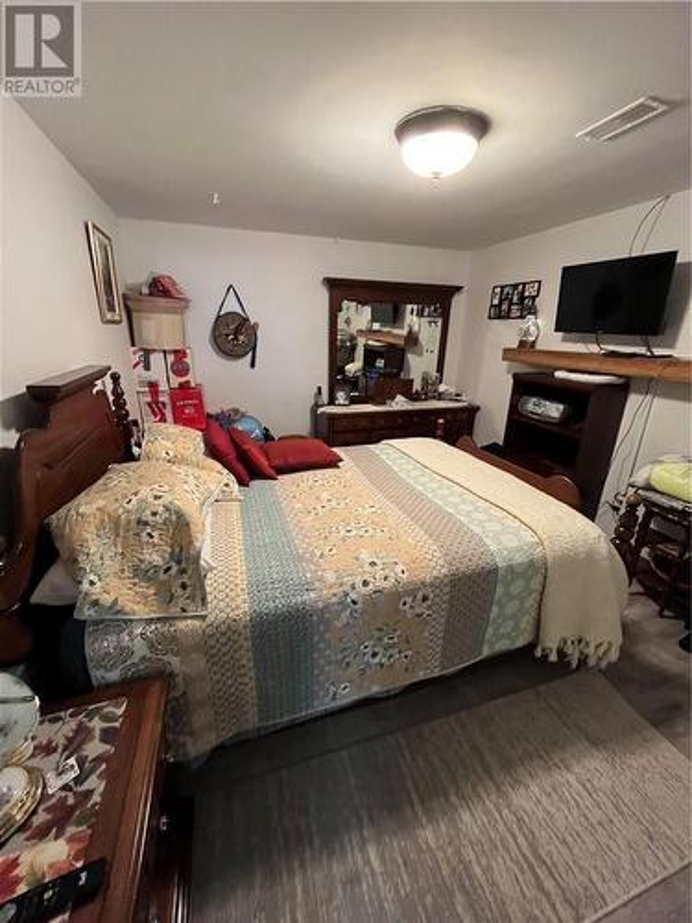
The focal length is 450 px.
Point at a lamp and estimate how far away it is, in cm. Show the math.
Location: (440, 139)
Opposite edges: (401, 152), (488, 124)
Size in the image = √((488 − 401)² + (152 − 124)²) = 91 px
Actual size ≈ 33.8 cm
Distance = focal length × actual size / size in the image = 450 × 33.8 / 91 = 167.1 cm
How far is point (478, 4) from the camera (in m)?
1.174
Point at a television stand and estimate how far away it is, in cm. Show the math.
Location: (567, 436)
Opposite edges: (523, 371), (604, 482)
Size in the image = √((604 − 523)² + (482 − 371)²) = 137 px
Actual size ≈ 91.3 cm
Distance = focal length × actual size / size in the image = 450 × 91.3 / 137 = 299.9 cm
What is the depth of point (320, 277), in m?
3.607
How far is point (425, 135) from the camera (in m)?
1.661
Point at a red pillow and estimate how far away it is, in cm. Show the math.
Location: (299, 455)
Opposite edges: (264, 453), (342, 458)
Size in the image = √((342 − 264)² + (458 − 453)²) = 78 px
Actual size ≈ 42.8 cm
Distance = focal length × actual size / size in the image = 450 × 42.8 / 78 = 246.9 cm
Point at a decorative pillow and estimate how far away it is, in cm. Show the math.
Location: (139, 539)
Opposite edges: (82, 617), (192, 467)
Size in the image = √((192 − 82)² + (617 − 467)²) = 186 px
Actual size ≈ 55.3 cm
Distance = focal length × actual size / size in the image = 450 × 55.3 / 186 = 133.8 cm
